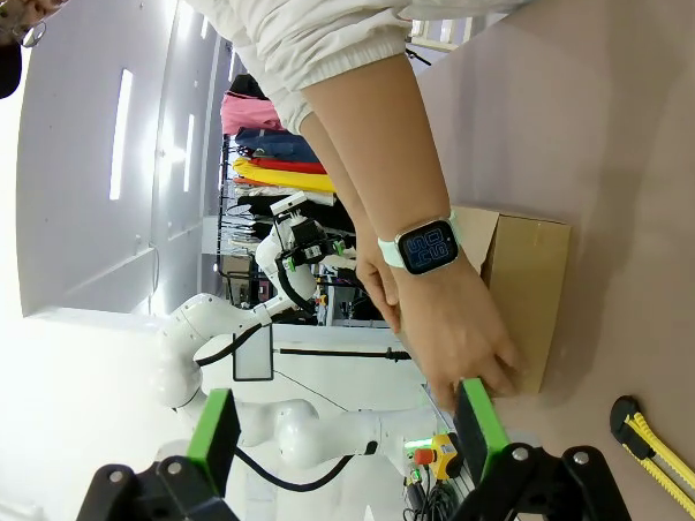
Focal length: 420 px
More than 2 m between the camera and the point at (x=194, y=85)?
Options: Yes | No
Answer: Yes
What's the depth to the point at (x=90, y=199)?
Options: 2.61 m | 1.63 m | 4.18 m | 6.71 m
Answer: 2.61 m
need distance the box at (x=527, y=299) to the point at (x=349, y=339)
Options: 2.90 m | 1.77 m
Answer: 1.77 m
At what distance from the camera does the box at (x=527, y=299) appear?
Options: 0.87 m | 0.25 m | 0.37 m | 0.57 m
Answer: 0.37 m
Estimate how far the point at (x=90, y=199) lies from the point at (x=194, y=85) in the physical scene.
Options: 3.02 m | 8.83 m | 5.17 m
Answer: 3.02 m
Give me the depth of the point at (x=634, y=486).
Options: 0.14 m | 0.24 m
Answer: 0.24 m
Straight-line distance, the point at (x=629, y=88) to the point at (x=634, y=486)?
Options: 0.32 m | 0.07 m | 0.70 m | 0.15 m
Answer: 0.32 m
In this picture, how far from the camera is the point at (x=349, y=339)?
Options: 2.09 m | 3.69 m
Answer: 2.09 m
